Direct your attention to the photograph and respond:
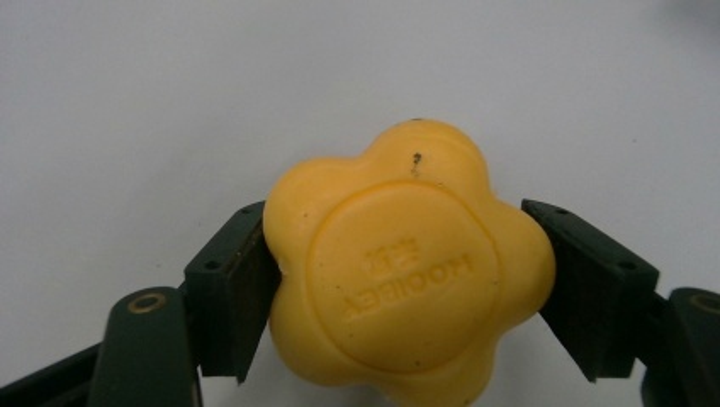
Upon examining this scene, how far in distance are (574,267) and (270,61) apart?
0.411 feet

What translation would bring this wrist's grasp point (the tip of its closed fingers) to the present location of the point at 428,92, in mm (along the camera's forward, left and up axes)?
(27, -16, 50)

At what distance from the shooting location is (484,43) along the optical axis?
146 mm

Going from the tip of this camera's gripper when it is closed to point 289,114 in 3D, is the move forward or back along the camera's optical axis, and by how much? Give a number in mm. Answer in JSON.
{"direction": "forward", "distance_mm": 24}

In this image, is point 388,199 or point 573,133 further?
point 573,133

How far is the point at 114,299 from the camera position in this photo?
0.389 ft

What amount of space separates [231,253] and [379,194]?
0.100ft

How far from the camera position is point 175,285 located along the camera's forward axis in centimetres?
11.9

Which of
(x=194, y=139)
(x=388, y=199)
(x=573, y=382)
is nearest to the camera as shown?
(x=388, y=199)

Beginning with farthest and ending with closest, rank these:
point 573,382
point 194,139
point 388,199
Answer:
point 194,139, point 573,382, point 388,199

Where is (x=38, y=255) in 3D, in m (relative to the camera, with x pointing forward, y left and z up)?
(0.123, 0.108, -0.017)

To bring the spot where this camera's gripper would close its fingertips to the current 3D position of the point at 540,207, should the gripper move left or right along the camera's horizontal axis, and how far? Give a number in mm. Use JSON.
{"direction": "right", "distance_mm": 35}

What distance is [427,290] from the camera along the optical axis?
6.8cm

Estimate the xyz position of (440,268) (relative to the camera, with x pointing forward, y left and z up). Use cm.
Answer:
(6.7, -1.5, -1.2)

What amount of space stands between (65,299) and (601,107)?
7.87 inches

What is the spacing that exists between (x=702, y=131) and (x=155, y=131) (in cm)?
20.2

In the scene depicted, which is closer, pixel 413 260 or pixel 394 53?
pixel 413 260

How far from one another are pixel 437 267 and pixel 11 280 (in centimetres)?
14.0

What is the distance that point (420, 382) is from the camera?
71 mm

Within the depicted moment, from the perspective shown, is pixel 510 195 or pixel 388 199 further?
pixel 510 195

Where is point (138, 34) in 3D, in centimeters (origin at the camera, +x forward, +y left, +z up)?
(14.8, 9.0, 6.8)

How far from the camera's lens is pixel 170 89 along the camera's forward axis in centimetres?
14.1

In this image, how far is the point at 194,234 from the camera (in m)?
0.12

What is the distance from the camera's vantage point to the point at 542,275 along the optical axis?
0.244 ft

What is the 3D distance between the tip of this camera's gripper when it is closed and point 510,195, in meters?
0.05

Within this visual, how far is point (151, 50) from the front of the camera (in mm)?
146
